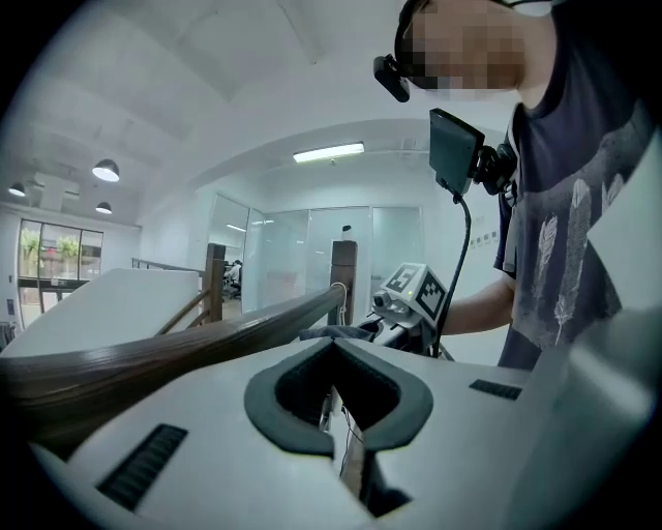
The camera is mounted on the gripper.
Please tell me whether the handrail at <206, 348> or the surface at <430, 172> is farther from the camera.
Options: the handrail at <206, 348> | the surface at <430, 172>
the surface at <430, 172>
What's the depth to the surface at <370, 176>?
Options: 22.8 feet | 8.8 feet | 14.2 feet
8.8 feet
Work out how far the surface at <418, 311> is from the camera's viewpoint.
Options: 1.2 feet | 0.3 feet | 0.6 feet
0.6 feet
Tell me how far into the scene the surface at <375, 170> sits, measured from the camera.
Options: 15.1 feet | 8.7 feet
8.7 feet
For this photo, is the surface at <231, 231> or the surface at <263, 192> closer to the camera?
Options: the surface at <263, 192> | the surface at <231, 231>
the surface at <231, 231>
